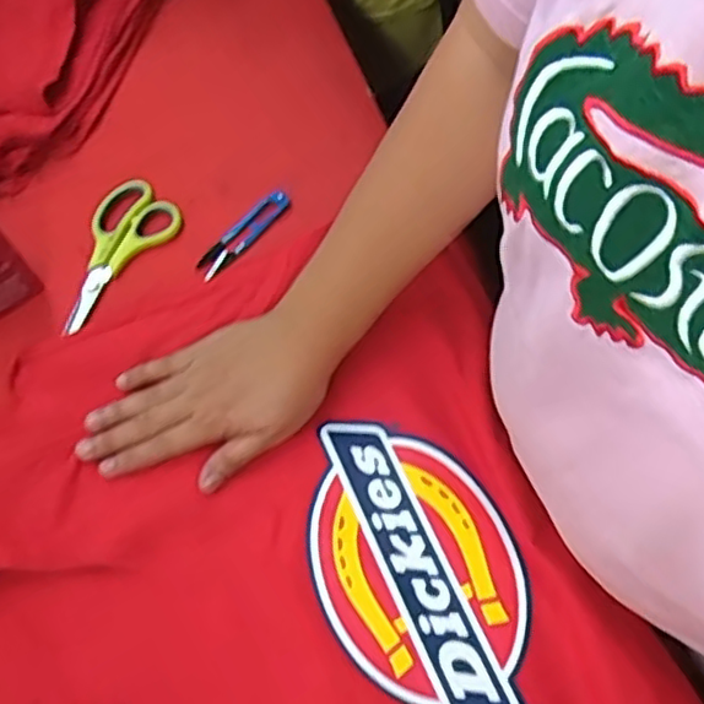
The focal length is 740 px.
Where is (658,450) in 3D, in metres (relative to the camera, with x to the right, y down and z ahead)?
(0.115, 0.037, 0.280)

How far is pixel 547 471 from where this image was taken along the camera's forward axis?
16.88 inches

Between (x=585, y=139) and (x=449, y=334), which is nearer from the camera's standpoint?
(x=585, y=139)

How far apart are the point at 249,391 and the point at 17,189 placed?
33.0 centimetres

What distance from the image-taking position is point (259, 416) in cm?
52.5

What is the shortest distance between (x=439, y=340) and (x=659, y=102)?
0.335 m

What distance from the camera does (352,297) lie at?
0.506 m

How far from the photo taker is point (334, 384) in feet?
1.811

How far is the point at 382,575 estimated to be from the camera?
503mm

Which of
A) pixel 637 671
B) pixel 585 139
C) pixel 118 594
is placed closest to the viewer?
pixel 585 139

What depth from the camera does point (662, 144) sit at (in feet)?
0.734

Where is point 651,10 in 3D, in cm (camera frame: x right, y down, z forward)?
(9.1, -10.3, 22.5)

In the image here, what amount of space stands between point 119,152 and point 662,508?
0.613 m

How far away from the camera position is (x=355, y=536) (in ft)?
1.686

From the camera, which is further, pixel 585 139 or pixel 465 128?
pixel 465 128

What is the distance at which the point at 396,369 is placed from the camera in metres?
0.550

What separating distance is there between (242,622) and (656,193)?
38.4 centimetres

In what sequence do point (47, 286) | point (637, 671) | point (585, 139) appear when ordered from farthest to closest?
point (47, 286)
point (637, 671)
point (585, 139)

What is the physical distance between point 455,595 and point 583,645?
84 mm

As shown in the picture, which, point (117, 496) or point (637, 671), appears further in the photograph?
point (117, 496)

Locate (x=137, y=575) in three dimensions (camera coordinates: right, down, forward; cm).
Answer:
(-14.6, 15.3, 50.8)

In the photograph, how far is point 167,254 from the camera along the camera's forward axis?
65.1 cm

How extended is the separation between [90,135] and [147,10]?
15.5cm
